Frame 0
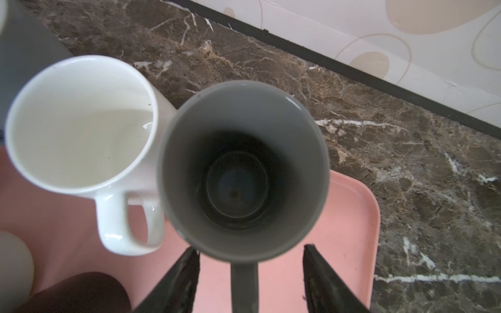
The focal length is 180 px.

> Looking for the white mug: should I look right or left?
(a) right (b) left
b
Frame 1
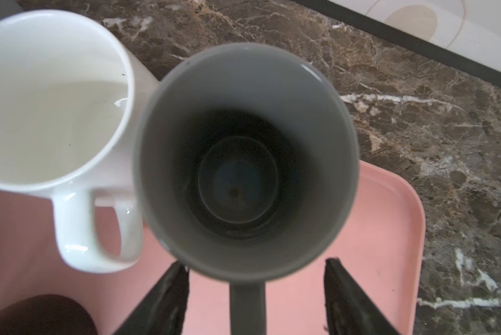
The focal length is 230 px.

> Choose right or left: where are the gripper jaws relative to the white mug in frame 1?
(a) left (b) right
b
